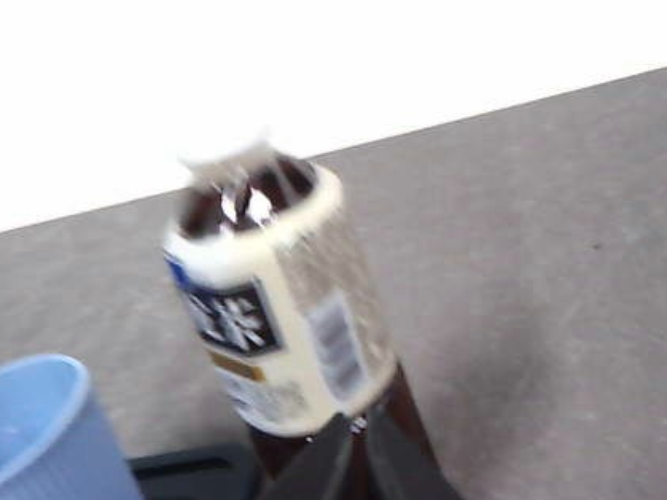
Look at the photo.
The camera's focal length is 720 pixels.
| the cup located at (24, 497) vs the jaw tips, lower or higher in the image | Lower. |
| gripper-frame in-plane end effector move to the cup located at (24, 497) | Left: 0.12 m, then down: 0.10 m. |
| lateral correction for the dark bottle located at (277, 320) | Left. |
